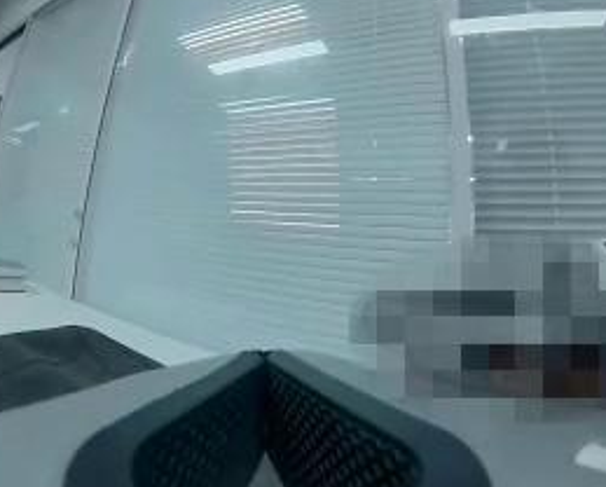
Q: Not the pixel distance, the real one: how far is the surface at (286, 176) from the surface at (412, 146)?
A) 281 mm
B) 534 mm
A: A
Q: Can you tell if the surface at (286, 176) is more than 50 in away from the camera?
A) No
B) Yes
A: A
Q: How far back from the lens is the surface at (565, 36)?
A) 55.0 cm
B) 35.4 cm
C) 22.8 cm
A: A
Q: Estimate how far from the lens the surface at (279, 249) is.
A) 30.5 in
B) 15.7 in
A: A
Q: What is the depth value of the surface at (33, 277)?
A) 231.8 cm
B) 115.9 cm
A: B
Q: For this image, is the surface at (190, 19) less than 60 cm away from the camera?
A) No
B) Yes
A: A
